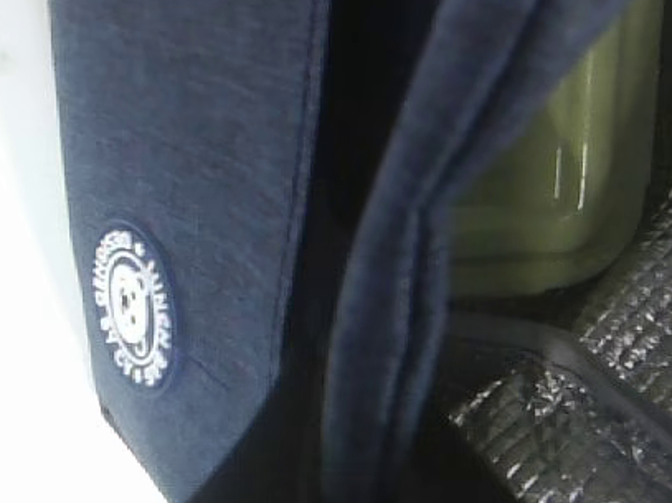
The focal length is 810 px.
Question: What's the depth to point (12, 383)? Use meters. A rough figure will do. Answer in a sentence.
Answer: Looking through the camera, point (12, 383) is about 0.25 meters away.

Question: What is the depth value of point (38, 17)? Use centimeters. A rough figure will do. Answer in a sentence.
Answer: The distance from the camera to point (38, 17) is 21 centimeters.

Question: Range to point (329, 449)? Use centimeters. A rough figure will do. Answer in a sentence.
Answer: Along the camera's viewing axis, point (329, 449) is 9 centimeters out.

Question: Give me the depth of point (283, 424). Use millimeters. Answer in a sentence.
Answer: The distance from the camera to point (283, 424) is 94 millimeters.

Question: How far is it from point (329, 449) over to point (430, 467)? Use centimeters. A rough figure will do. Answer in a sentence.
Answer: A straight line from point (329, 449) to point (430, 467) would be 1 centimeter long.

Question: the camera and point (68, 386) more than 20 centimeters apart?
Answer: Yes.

